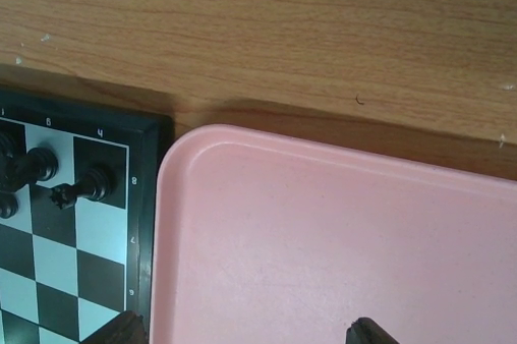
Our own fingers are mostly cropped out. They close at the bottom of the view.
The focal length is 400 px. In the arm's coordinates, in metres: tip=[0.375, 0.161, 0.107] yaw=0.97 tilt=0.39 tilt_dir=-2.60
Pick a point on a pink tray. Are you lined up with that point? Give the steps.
Pink tray: at (290, 237)
Going straight down, the gripper lands at: (322, 216)
Error right in the image ≈ -0.015 m
Error up in the image ≈ -0.012 m
Image right, in the arm's axes = (cos(yaw), sin(yaw)) = (cos(0.97), sin(0.97)) = (0.565, 0.825)
Image up, in the arm's axes = (-sin(yaw), cos(yaw)) = (-0.825, 0.565)
Move = error right × image right + error up × image up = -0.015 × (0.565, 0.825) + (-0.012) × (-0.825, 0.565) = (0.001, -0.019) m
Goal = tip + move = (0.375, 0.161) + (0.001, -0.019) = (0.376, 0.142) m
Length of the move = √(0.001² + (-0.019)²) = 0.019 m
Lined up (within 0.02 m)? 0.019 < 0.02, so yes
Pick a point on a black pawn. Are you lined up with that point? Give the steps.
Black pawn: at (3, 206)
Going straight down, the gripper lands at: (322, 216)
Error right in the image ≈ -0.172 m
Error up in the image ≈ -0.009 m, ignoring height (the point only appears above the landing spot because of the viewpoint)
Image right, in the arm's axes = (cos(yaw), sin(yaw)) = (cos(0.97), sin(0.97)) = (0.565, 0.825)
Image up, in the arm's axes = (-sin(yaw), cos(yaw)) = (-0.825, 0.565)
Move = error right × image right + error up × image up = -0.172 × (0.565, 0.825) + (-0.009) × (-0.825, 0.565) = (-0.090, -0.147) m
Goal = tip + move = (0.375, 0.161) + (-0.090, -0.147) = (0.285, 0.014) m
Length of the move = √((-0.090)² + (-0.147)²) = 0.172 m
Lined up (within 0.02 m)? 0.172 ≥ 0.02, so no
